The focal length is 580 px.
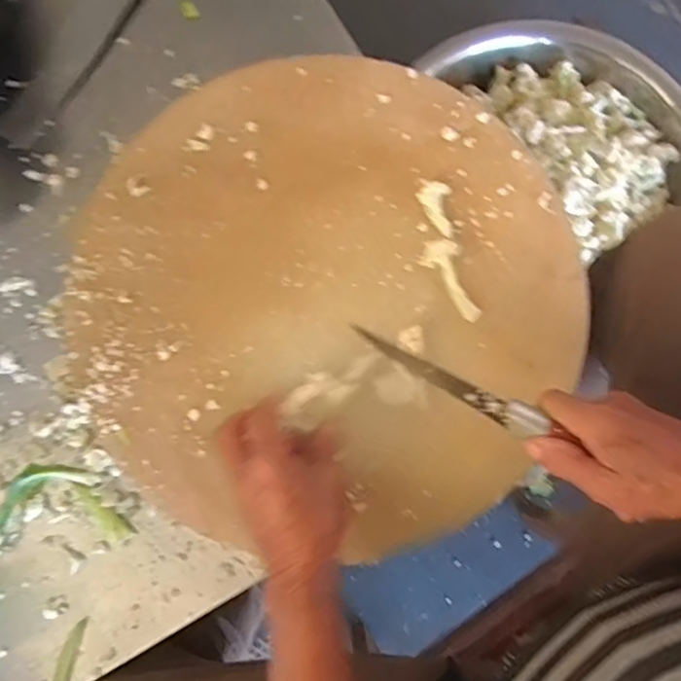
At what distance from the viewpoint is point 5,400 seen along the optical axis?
496 millimetres

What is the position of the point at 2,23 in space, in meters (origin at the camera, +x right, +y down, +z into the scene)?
(-0.327, -0.307, 0.559)

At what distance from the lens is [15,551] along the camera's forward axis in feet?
1.560

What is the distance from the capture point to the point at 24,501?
479 millimetres

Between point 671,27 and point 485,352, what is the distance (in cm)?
94.9

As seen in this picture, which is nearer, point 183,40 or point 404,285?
point 404,285

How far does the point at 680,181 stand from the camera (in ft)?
2.860

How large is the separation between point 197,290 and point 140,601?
0.846ft

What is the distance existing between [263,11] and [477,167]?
26.6cm

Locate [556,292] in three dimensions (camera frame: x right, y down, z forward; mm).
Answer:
(177, -39, 473)

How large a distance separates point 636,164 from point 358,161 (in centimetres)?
54.3

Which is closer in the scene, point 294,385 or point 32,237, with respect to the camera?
point 294,385

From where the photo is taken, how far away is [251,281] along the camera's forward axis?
1.583 feet

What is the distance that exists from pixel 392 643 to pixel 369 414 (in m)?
0.560

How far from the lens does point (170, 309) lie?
0.476 metres

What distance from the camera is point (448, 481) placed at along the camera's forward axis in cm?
44.7

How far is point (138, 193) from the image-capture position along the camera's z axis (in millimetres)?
489

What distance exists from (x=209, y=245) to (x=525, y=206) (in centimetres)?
26.8

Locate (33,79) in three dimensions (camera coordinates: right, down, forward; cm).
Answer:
(-28.8, -24.5, 54.3)

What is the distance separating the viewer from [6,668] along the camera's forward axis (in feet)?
1.517

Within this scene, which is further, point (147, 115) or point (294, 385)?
point (147, 115)
